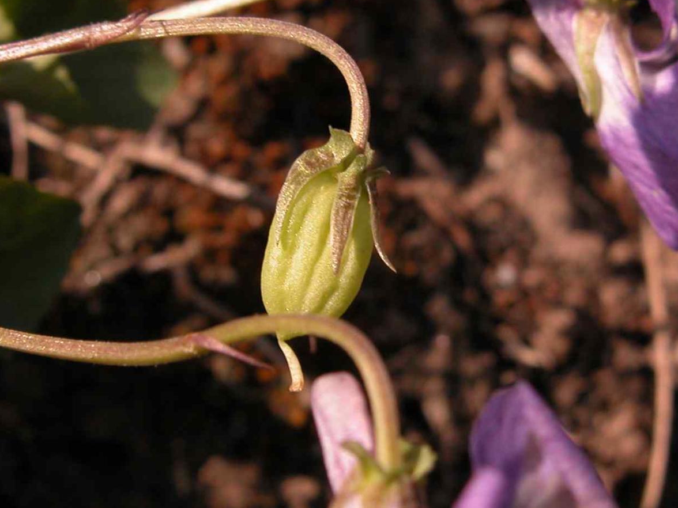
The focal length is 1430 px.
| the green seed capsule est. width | 0.005 meters |
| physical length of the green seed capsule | 0.010 meters |
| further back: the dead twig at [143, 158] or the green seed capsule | The dead twig |
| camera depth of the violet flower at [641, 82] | 0.069 meters |
